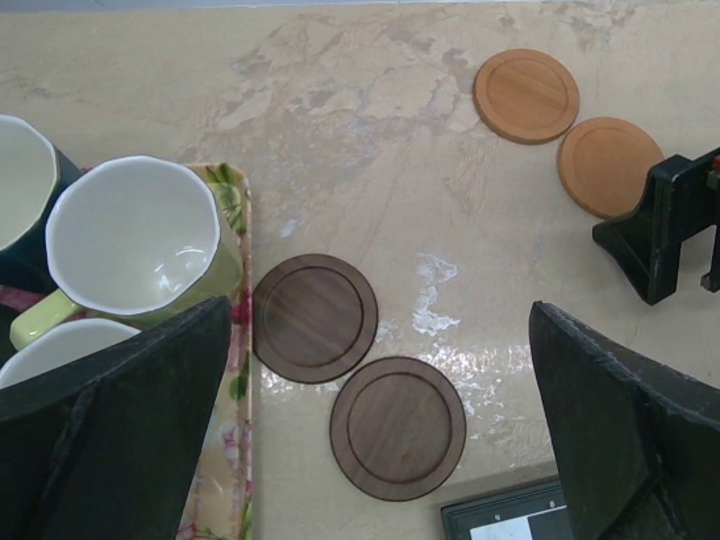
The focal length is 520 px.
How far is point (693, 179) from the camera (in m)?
0.293
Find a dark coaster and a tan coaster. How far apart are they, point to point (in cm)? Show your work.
Dark coaster: at (315, 322), depth ≈ 35.5 cm
Tan coaster: at (525, 91), depth ≈ 43.1 cm
Offset across the image ≈ 24.3 cm
Depth offset = 43.1 - 35.5 = 7.6 cm
Straight-line distance = √(offset across the image² + depth offset²) = √(24.3² + 7.6²) = 25.5 cm
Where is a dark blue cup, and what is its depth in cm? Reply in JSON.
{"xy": [23, 171], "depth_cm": 26.7}
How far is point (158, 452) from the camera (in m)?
0.104
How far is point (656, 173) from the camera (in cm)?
29.5
